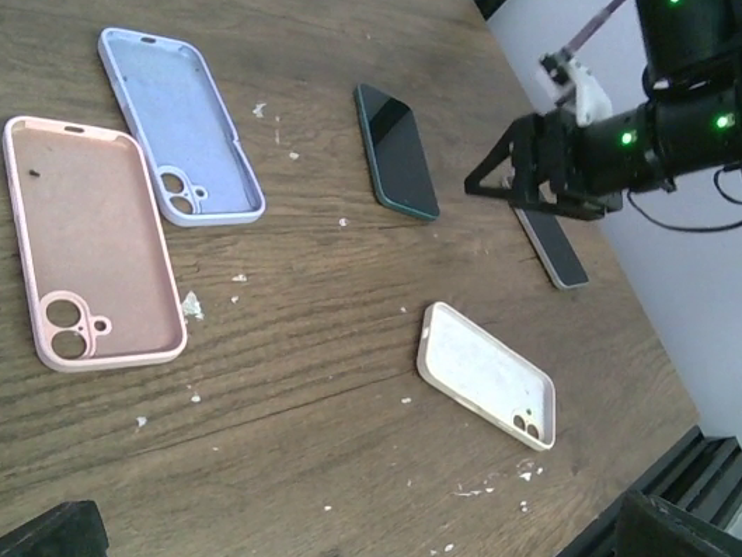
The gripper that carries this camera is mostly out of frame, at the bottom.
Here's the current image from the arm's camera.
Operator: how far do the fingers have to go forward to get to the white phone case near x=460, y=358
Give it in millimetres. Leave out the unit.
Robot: 333
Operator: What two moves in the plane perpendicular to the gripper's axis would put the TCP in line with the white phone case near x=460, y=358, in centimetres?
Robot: right by 8.6 and down by 14.0
